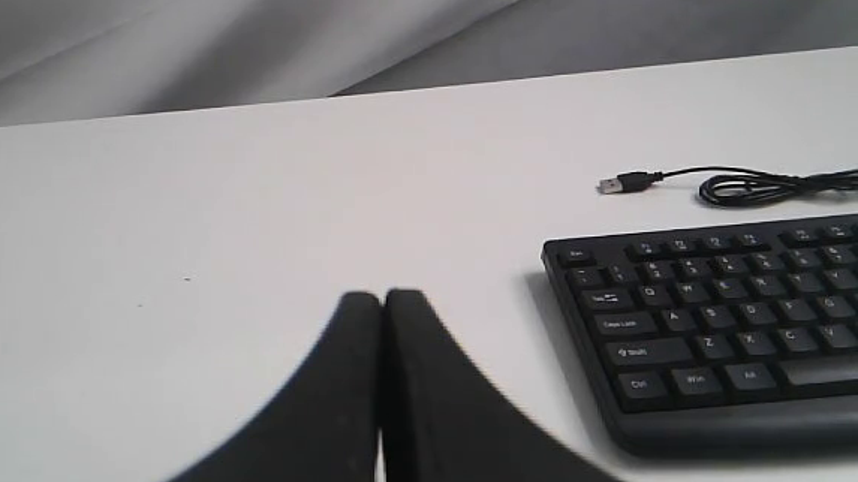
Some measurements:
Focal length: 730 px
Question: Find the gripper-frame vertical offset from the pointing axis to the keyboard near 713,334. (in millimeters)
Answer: For the arm to point straight at the keyboard near 713,334, its up/down shift in gripper coordinates is 126 mm down.

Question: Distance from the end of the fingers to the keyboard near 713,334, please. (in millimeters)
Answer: The fingertips are 293 mm from the keyboard near 713,334.

